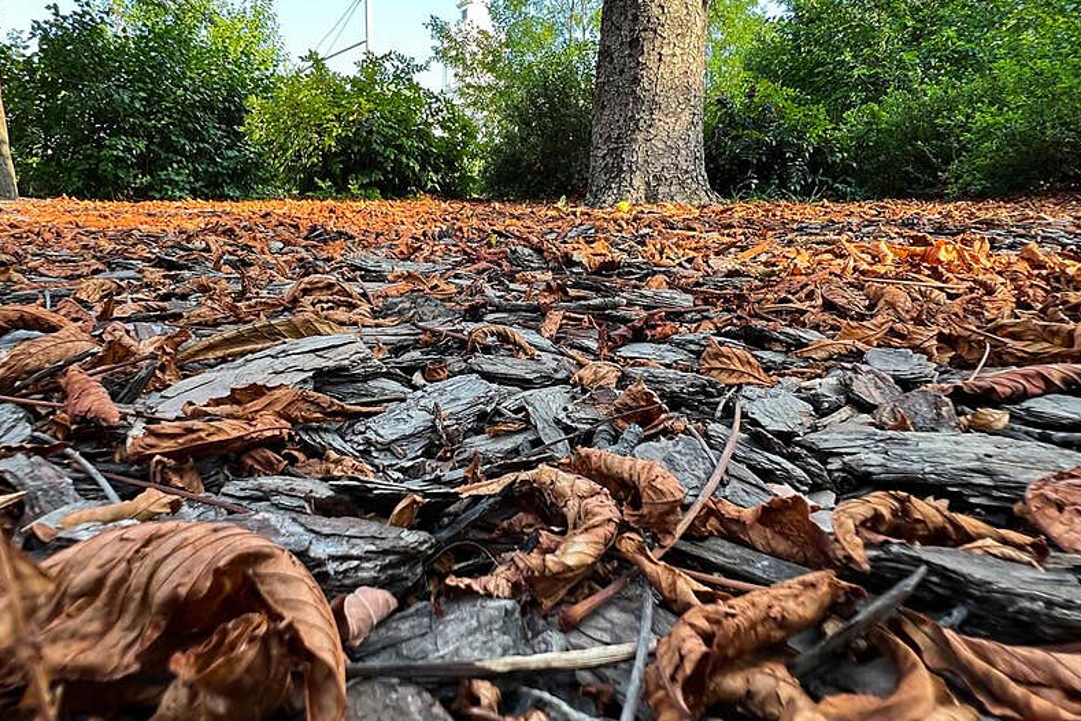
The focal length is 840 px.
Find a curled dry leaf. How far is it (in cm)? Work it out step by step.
Location: (204, 631)
Endpoints: (47, 566), (343, 695)
Size in pixels = √((343 - 47)² + (695 - 566)²) = 323 px
True size ≈ 7.0 cm
Distance = focal length · true size / size in pixels = 840 · 7.0 / 323 = 18.2 cm
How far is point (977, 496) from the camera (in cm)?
27.2
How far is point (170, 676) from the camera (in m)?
0.183
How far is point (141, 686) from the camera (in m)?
0.182
